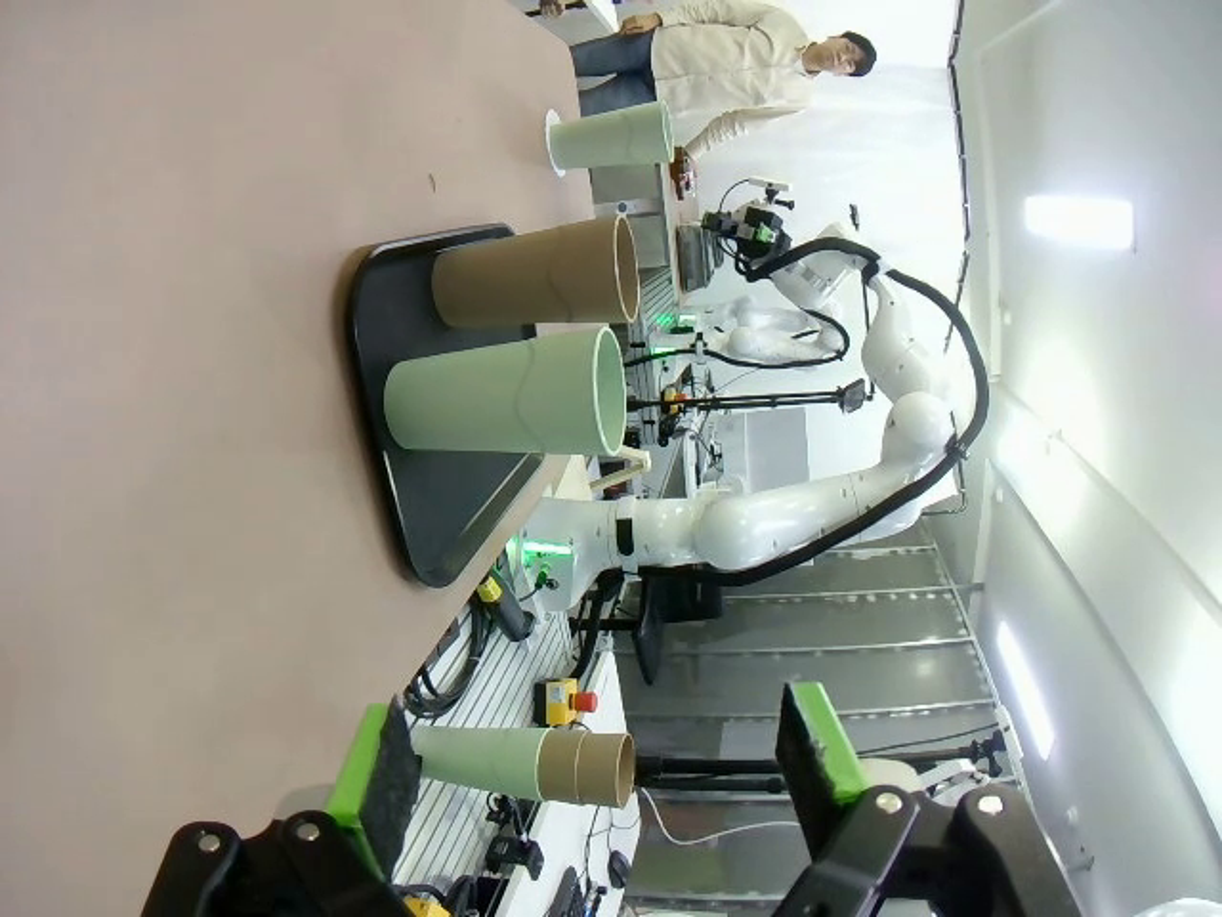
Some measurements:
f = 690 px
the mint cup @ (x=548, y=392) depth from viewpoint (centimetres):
41.6
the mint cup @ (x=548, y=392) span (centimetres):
16.8
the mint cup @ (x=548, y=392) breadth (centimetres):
6.9
